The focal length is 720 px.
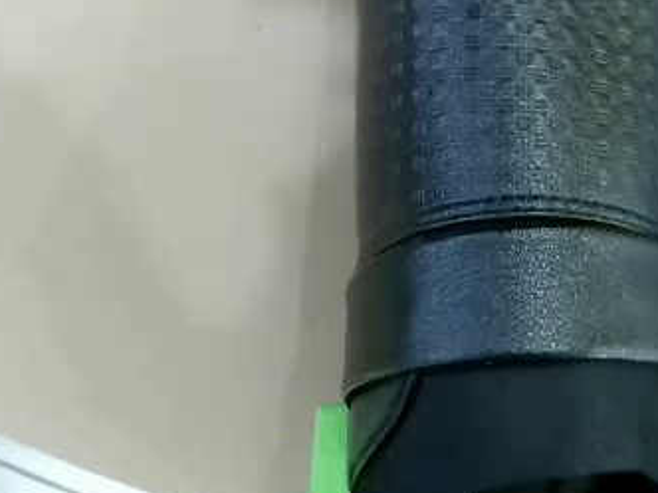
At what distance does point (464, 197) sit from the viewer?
0.369 ft

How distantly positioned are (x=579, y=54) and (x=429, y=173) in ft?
0.114

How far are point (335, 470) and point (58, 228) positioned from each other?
117 millimetres

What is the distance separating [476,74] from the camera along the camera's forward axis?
121 mm

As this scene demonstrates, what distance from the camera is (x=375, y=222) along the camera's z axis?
126 mm

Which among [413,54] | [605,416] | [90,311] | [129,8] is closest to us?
[605,416]

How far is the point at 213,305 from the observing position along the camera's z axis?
0.204 metres

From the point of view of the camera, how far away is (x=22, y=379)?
0.704 ft

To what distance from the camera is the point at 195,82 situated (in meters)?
0.183

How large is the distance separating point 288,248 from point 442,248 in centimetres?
9.2

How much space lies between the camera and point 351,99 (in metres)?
0.184

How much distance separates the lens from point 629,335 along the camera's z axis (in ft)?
0.334

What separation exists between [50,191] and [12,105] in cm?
2.6

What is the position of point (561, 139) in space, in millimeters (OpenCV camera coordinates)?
(38, -17, 112)

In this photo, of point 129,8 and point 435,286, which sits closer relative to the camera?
point 435,286

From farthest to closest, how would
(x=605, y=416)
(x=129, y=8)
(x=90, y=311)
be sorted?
(x=90, y=311)
(x=129, y=8)
(x=605, y=416)

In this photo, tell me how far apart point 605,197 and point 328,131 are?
92 mm

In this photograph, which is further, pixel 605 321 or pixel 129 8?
pixel 129 8

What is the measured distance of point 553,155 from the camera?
11.1cm

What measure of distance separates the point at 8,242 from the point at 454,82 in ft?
0.466

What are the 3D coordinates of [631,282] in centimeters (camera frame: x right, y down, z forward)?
(4.6, 0.5, 10.4)

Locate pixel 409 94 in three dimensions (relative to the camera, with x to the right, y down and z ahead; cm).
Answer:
(1.4, -2.7, 12.5)

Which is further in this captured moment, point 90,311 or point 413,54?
point 90,311
